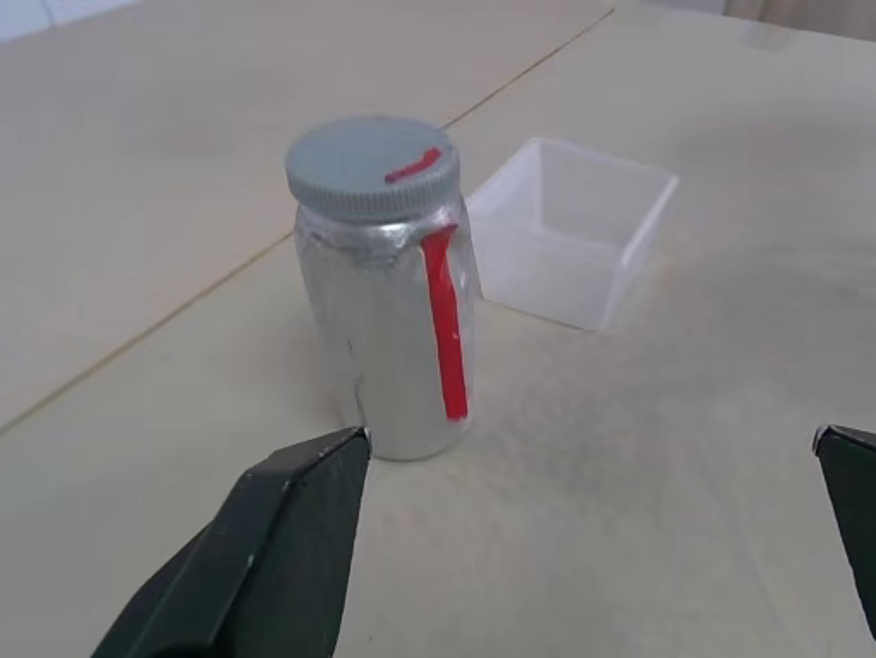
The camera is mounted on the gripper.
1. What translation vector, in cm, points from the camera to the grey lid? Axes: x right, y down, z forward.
-5.2, -7.0, 18.8
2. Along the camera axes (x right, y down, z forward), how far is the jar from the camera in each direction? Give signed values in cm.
-4.2, -6.3, 18.3
